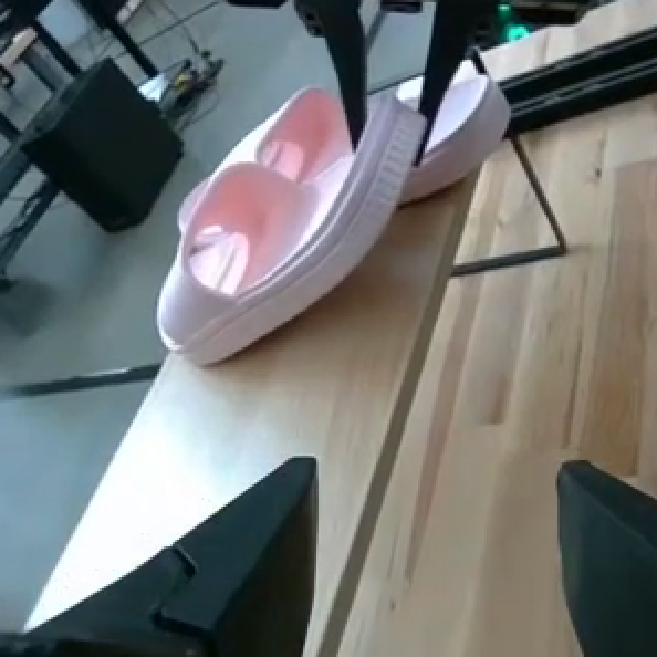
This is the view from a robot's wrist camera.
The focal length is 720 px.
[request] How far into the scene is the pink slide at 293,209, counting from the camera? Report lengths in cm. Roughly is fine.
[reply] 42 cm
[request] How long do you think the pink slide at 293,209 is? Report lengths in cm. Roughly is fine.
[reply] 19 cm
